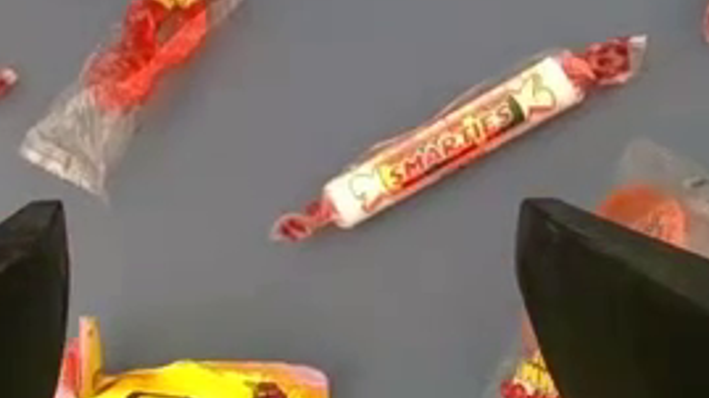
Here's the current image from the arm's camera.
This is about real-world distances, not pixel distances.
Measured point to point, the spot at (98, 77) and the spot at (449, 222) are 4.2 inches apart.
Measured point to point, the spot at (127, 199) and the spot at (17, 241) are 5.8 inches apart.
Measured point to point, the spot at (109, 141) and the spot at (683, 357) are 7.1 inches apart.
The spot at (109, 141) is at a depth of 9.1 inches.
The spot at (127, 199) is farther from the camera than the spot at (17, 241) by 5.7 inches.
